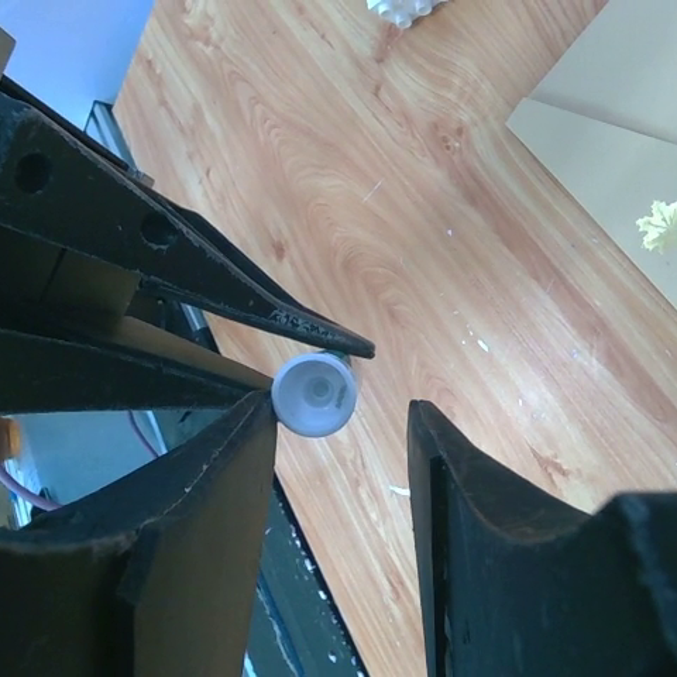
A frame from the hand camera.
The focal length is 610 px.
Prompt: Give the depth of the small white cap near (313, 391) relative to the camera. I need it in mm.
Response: 139 mm

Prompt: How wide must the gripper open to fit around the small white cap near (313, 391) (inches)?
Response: 0.8 in

